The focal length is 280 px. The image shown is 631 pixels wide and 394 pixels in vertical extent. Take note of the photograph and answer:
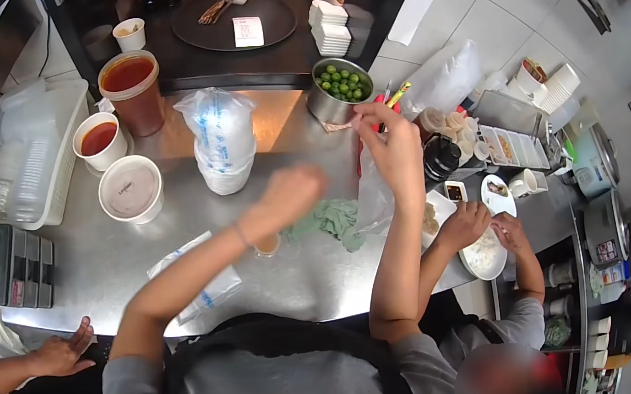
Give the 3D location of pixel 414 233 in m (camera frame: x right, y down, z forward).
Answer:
(0.118, 0.043, 0.319)

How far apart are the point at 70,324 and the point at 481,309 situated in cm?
208.1

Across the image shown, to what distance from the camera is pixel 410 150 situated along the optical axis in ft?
0.976

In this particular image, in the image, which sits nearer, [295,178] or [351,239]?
[295,178]

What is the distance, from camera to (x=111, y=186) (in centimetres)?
44.6

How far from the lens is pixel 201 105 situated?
350 millimetres

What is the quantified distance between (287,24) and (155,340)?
0.901 metres

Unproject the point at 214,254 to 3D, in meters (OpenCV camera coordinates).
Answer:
(-0.125, 0.072, 0.330)

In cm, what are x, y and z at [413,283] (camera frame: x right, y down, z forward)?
(13.6, 11.6, 35.6)

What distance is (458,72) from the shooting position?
595 mm

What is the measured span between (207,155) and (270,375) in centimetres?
33.0

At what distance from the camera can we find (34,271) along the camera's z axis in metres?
0.347

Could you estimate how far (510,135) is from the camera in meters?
0.845

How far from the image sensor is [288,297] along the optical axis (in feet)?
1.809

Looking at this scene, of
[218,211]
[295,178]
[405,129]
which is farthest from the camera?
[218,211]

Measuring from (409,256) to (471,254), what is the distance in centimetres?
48.3

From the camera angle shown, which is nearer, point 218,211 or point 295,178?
point 295,178

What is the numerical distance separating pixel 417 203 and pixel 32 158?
736mm

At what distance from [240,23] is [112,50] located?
387 millimetres

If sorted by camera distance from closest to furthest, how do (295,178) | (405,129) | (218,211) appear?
1. (405,129)
2. (295,178)
3. (218,211)

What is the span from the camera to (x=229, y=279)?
20.61 inches

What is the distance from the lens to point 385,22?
585mm
